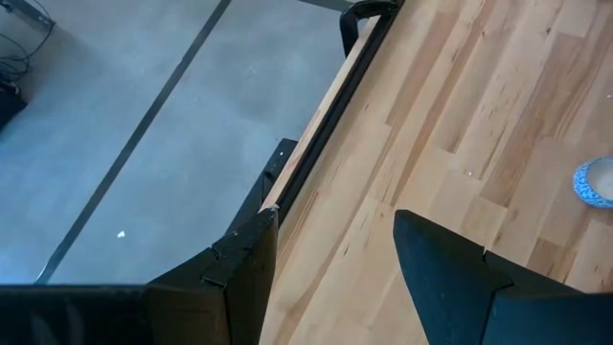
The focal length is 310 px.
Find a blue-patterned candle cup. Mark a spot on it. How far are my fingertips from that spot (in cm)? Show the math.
Where the fingertips would meet: pixel (337, 229), depth: about 11.0 cm
Blue-patterned candle cup: pixel (592, 178), depth: about 37.7 cm
Ahead = object depth - fingertip depth = 37.7 - 11.0 = 26.7 cm
Right of the fingertips: about 33.9 cm
Down from the fingertips: about -1.5 cm
Total distance = sqrt(ahead^2 + right^2 + down^2) = sqrt(26.7^2 + 33.9^2 + (-1.5)^2) = 43.2 cm
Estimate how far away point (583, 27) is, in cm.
46.3
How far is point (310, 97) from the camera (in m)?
1.560
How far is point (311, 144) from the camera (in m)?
0.501
